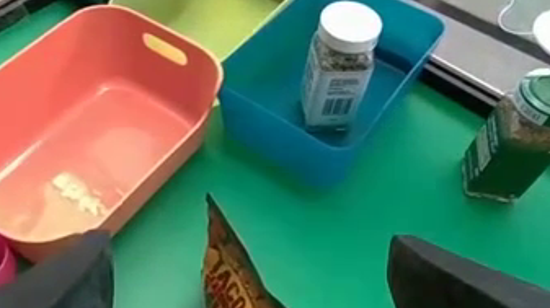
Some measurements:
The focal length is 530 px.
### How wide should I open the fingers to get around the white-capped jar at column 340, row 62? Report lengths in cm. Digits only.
5.0

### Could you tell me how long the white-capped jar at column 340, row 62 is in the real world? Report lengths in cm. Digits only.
10.6

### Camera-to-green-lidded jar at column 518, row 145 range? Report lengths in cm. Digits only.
36.3

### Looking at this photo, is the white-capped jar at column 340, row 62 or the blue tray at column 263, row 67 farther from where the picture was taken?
blue tray

